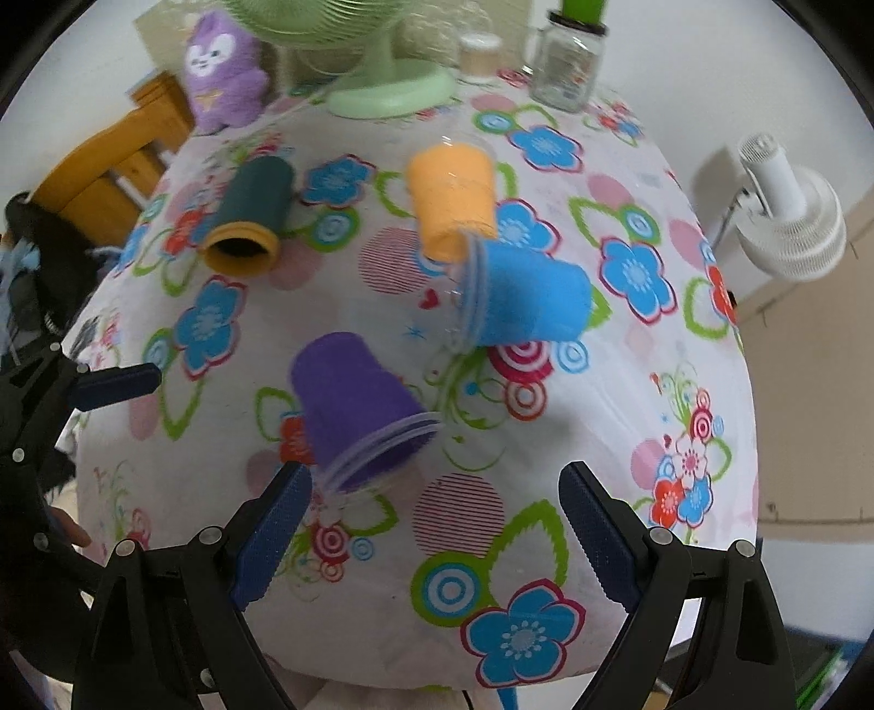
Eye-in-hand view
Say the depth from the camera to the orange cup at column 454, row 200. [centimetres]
about 20.2 cm
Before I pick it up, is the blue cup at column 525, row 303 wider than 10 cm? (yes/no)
no
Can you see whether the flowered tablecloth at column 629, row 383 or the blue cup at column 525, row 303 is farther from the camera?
the flowered tablecloth
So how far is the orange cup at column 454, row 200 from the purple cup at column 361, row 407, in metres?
about 0.147 m
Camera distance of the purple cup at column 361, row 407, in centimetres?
about 15.5 cm
